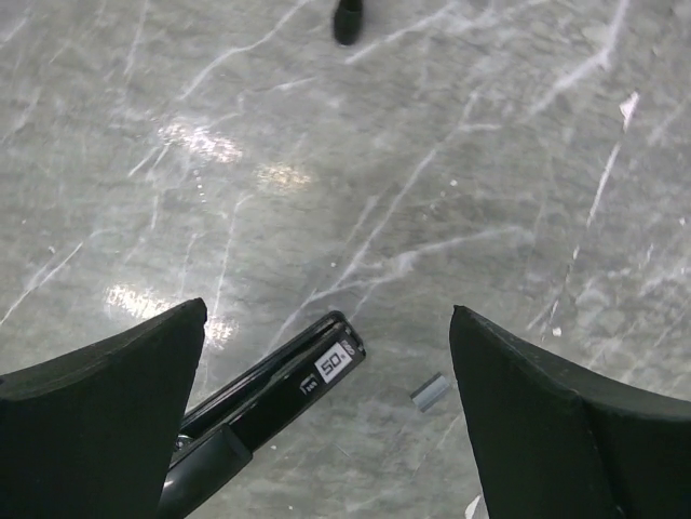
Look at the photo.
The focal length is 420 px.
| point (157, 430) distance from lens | 111 mm |
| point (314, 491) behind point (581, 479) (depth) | 214 mm |
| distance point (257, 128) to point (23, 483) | 226 mm |
